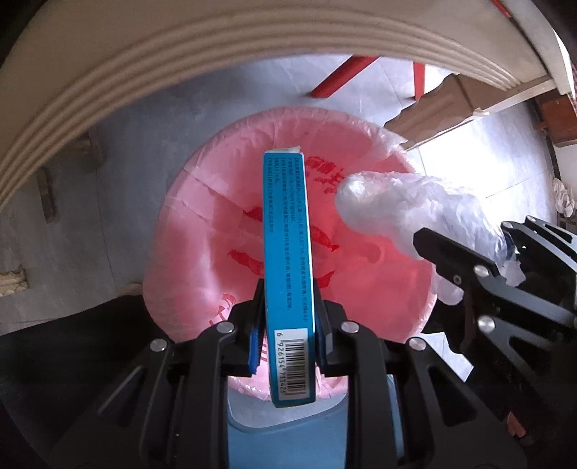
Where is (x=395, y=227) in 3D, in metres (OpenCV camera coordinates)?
(0.062, -0.003, 0.119)

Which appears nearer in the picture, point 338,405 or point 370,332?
point 370,332

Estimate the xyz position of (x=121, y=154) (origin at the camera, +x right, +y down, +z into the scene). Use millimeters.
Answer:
(-372, -173, 370)

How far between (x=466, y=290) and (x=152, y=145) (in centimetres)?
52.5

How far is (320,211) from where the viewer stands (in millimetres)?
344

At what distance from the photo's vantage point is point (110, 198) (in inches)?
14.54

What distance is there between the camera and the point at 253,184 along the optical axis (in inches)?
10.37

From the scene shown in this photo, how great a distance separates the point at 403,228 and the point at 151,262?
16.7 centimetres

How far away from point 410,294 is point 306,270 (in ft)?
0.568

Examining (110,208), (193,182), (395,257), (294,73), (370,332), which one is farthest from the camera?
(294,73)

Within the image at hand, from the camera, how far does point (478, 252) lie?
0.081m

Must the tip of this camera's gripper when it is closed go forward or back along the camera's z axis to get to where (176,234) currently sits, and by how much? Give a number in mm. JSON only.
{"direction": "forward", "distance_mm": 22}

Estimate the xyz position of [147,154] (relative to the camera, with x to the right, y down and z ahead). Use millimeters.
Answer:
(-299, -165, 382)

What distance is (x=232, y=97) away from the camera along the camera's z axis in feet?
1.334

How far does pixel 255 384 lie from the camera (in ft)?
0.511

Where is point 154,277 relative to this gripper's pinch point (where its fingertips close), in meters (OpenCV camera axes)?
(-0.096, -0.002, 0.007)

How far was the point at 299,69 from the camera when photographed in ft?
1.407

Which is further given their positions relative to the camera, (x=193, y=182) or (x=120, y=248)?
(x=120, y=248)

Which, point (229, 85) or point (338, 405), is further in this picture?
point (229, 85)

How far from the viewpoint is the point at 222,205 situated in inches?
9.46

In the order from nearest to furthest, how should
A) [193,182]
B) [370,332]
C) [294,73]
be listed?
1. [370,332]
2. [193,182]
3. [294,73]

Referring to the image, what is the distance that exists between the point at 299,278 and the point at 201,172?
0.115 metres

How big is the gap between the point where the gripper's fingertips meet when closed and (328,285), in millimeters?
220

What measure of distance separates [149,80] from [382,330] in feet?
0.873

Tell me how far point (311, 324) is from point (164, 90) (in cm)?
56.0

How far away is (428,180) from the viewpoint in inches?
4.34

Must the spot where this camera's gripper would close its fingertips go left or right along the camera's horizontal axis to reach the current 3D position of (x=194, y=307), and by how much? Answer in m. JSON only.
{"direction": "left", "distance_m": 0.080}
